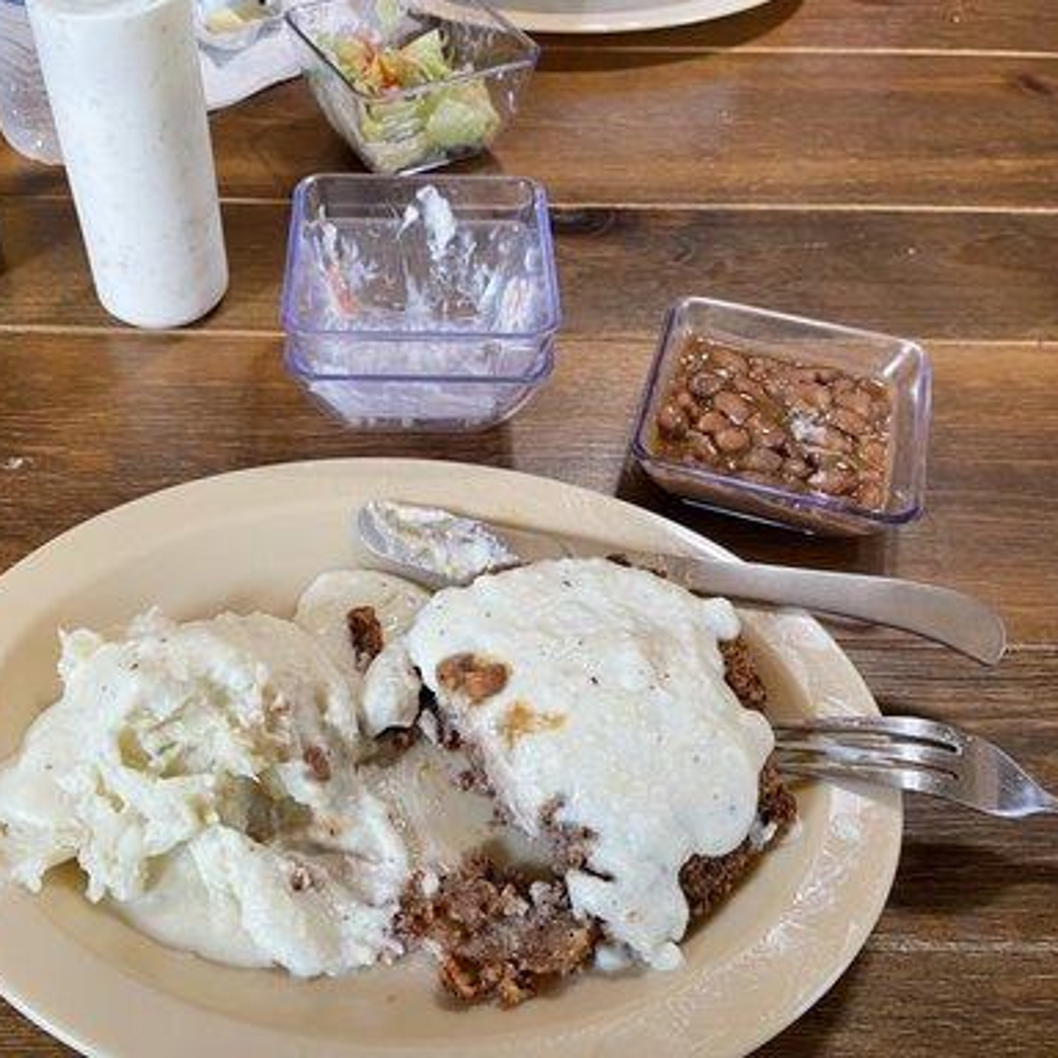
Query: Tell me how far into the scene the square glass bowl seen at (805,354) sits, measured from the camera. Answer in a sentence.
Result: The camera is separated from the square glass bowl seen at (805,354) by 0.761 m.
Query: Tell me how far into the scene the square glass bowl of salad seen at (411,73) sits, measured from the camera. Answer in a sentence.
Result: The camera is separated from the square glass bowl of salad seen at (411,73) by 0.868 m.
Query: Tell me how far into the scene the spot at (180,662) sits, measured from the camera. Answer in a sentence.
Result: The camera is separated from the spot at (180,662) by 0.621 m.
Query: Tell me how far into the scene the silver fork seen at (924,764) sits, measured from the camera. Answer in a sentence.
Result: The camera is separated from the silver fork seen at (924,764) by 0.621 m.
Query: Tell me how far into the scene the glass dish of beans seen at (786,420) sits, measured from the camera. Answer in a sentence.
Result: The camera is separated from the glass dish of beans seen at (786,420) by 0.723 m.
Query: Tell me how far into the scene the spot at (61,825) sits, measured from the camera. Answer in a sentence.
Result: The camera is separated from the spot at (61,825) by 0.604 m.
